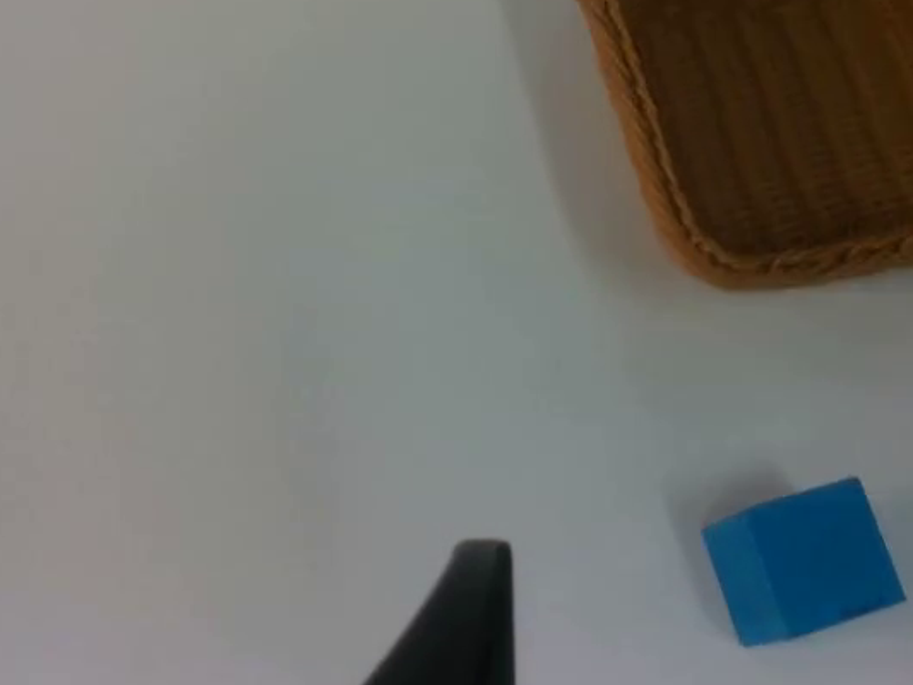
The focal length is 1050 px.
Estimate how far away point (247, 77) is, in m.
0.468
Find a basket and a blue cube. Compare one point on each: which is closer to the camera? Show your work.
Basket: at (841, 71), depth ≈ 52.0 cm
Blue cube: at (800, 560), depth ≈ 38.7 cm
Comparison: 38.7 < 52.0
Closer to the camera: blue cube
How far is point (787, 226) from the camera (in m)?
0.481
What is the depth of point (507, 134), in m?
0.483
